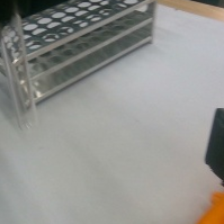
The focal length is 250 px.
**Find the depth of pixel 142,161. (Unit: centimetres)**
Depth: 24.6cm.

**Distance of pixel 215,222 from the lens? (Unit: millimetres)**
Roughly 155mm.

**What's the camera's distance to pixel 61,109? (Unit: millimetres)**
Close to 302mm.

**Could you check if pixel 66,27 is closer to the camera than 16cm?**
No.

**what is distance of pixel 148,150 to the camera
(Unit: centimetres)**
The depth is 25.6cm.

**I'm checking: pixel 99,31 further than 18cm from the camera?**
Yes.

